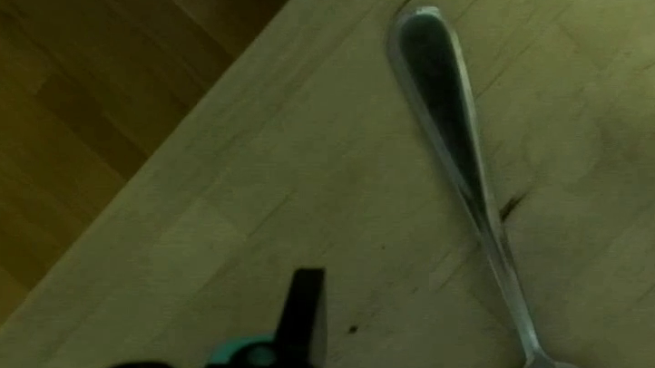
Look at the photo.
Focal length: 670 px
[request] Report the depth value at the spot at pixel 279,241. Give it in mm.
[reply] approx. 241 mm
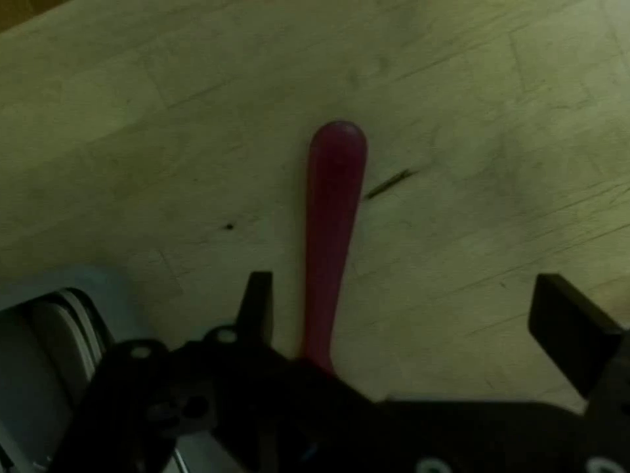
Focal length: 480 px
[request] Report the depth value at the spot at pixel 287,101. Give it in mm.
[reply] approx. 181 mm
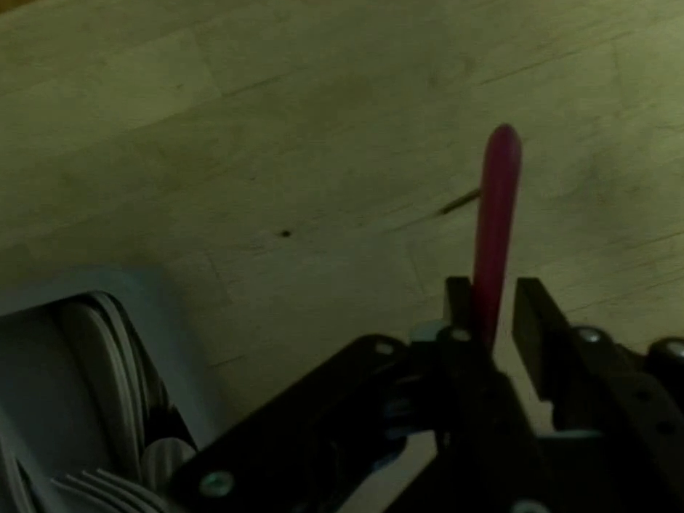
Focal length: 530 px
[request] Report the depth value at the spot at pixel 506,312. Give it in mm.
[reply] approx. 203 mm
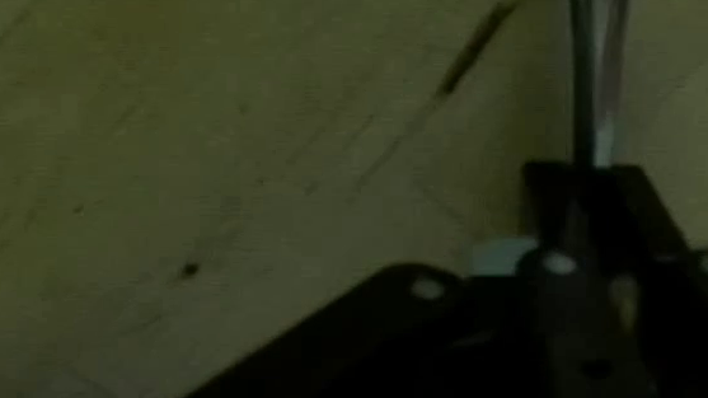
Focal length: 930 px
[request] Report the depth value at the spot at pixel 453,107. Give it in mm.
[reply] approx. 168 mm
